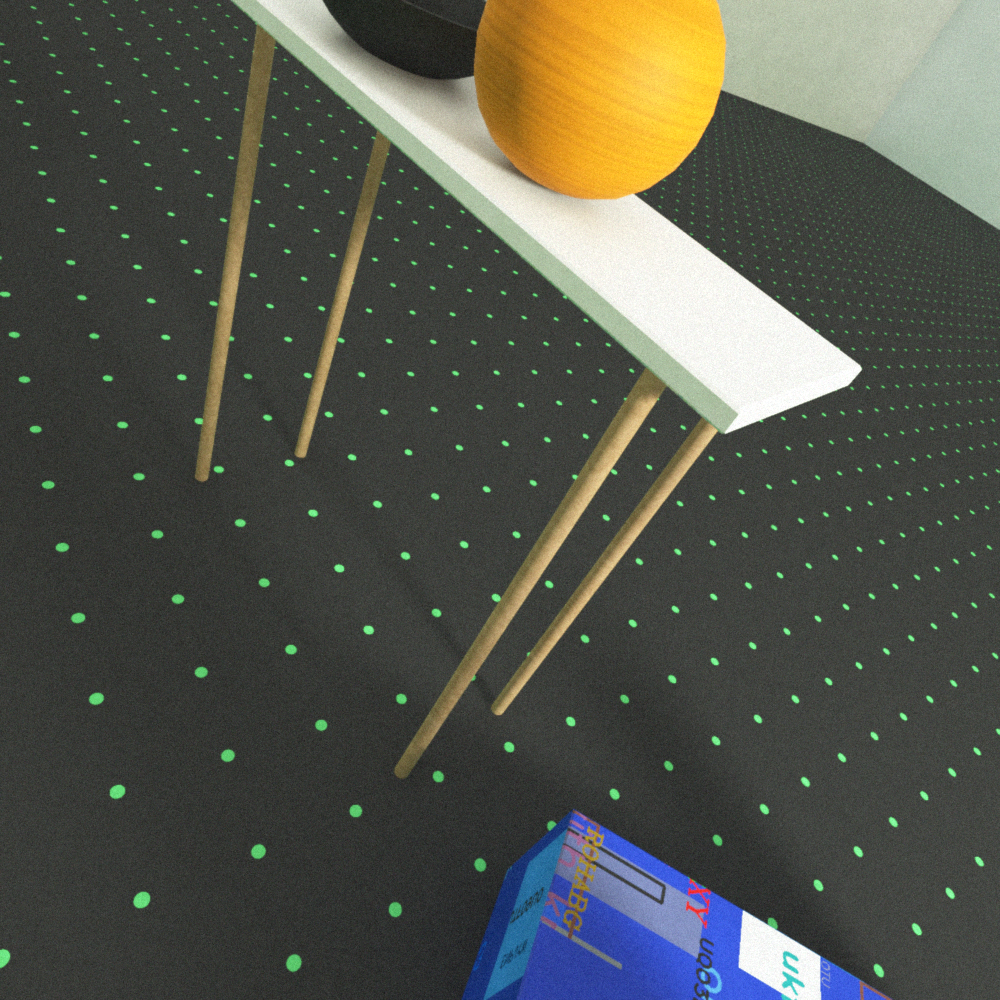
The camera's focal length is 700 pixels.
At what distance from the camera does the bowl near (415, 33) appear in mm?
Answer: 230
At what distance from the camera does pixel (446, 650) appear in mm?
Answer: 392
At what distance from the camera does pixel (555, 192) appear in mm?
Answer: 222
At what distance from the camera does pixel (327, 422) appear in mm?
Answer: 488
